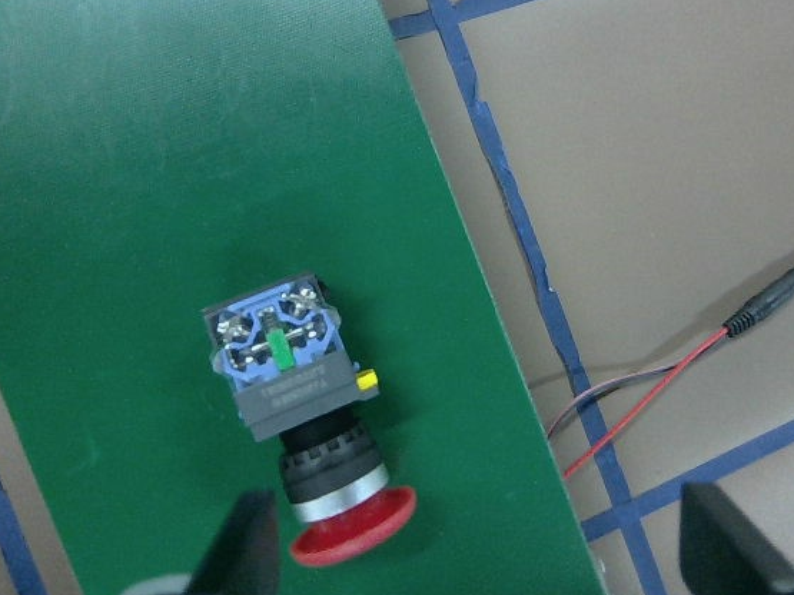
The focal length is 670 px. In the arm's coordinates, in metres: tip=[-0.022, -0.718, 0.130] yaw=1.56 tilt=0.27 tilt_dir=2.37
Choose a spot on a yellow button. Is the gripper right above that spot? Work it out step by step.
Yellow button: pixel (366, 379)
Where the gripper would land: (430, 455)
Error right in the picture ≈ -0.022 m
Error up in the picture ≈ 0.027 m
Picture right, in the arm's axes = (cos(yaw), sin(yaw)) = (cos(1.56), sin(1.56)) = (0.011, 1.000)
Picture up, in the arm's axes = (-sin(yaw), cos(yaw)) = (-1.000, 0.011)
Move = error right × picture right + error up × picture up = -0.022 × (0.011, 1.000) + 0.027 × (-1.000, 0.011) = (-0.027, -0.022) m
New position = tip + move = (-0.022, -0.718) + (-0.027, -0.022) = (-0.049, -0.740) m
Distance to move = √((-0.027)² + (-0.022)²) = 0.035 m
Lined up (within 0.02 m)? 0.035 ≥ 0.02, so no
